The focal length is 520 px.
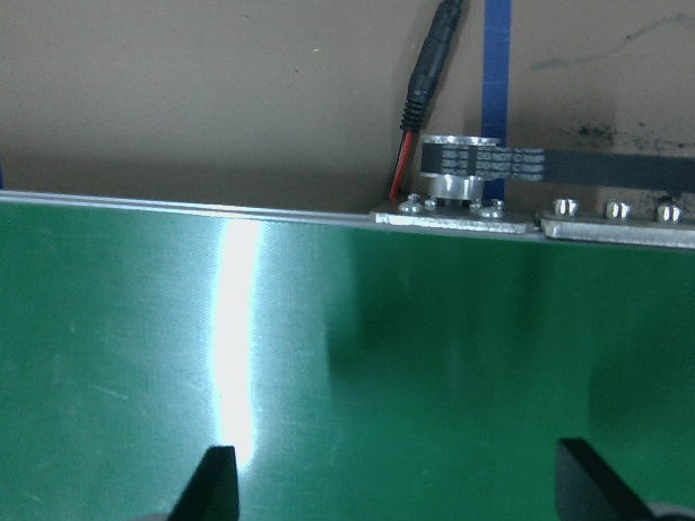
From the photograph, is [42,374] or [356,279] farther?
[42,374]

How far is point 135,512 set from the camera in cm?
19.9

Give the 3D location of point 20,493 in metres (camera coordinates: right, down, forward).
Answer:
(-0.128, 0.091, 0.206)

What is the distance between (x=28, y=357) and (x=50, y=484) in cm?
5.2

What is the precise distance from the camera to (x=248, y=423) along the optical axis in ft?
0.598

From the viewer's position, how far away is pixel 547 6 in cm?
19.6

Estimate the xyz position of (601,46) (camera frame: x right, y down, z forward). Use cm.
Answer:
(9.7, -8.1, 19.5)

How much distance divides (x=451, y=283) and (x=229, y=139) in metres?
0.128

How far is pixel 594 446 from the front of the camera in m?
0.161

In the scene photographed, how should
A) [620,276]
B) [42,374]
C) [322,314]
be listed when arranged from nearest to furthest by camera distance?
[620,276]
[322,314]
[42,374]

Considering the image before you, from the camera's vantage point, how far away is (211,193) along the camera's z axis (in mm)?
240

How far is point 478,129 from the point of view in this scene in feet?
0.690

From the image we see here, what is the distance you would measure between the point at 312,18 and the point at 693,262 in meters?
0.166

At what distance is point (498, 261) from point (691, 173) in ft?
0.192

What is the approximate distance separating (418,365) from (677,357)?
0.075 meters

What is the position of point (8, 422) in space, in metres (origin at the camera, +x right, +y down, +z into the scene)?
(-0.128, 0.061, 0.199)

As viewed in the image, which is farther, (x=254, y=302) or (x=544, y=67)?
(x=544, y=67)

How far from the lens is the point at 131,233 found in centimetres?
17.6

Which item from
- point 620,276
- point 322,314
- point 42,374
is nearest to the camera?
point 620,276

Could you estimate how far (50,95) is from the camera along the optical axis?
0.247 m

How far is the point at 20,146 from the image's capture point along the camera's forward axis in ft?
0.838

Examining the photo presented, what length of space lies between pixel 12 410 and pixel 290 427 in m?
0.108
